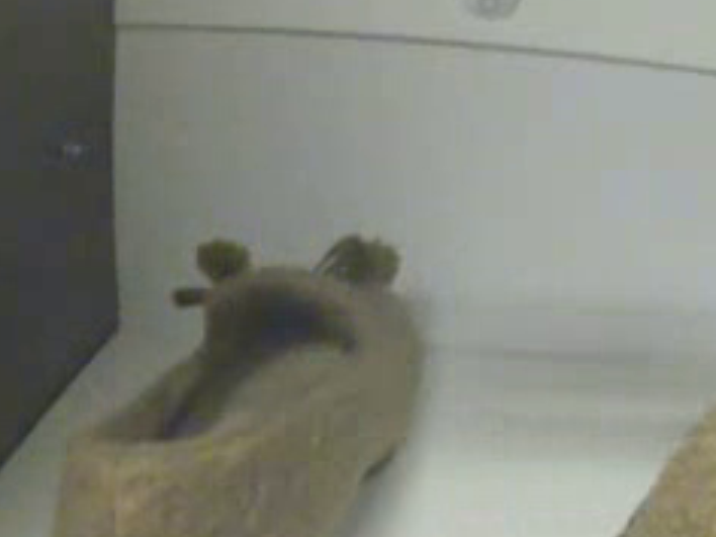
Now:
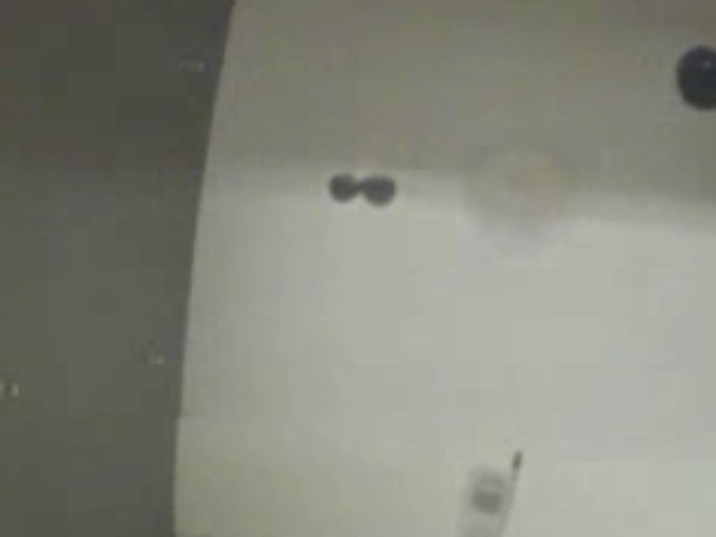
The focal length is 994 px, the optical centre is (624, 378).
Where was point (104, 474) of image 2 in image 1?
out of view
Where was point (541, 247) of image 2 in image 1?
out of view
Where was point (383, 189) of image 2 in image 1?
out of view
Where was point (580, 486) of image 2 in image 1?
out of view
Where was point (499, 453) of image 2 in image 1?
out of view
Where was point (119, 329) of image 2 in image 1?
out of view
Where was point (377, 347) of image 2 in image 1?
out of view
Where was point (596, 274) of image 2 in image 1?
out of view
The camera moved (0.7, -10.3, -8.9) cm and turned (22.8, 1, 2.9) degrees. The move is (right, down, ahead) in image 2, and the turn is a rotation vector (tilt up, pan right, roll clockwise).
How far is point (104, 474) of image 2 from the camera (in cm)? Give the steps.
Match in image 1: out of view, so can't triangulate
Depth: about 39.0 cm
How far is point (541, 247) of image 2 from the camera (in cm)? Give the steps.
Match in image 1: out of view, so can't triangulate
Depth: about 53.4 cm
